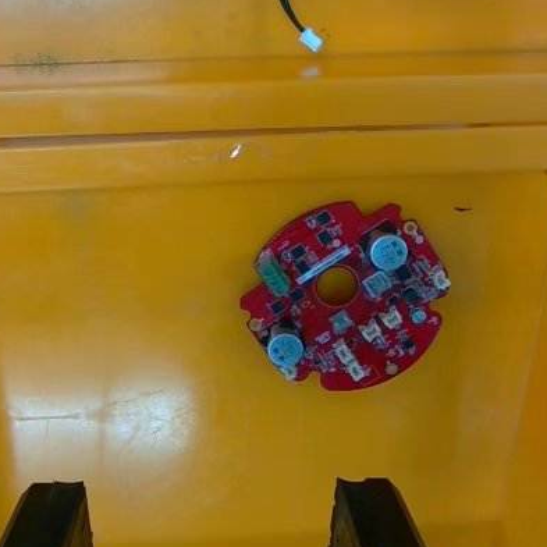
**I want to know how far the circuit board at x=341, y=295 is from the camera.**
It's roughly 26.2 centimeters from the lens.

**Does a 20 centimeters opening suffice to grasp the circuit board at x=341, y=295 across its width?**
Yes.

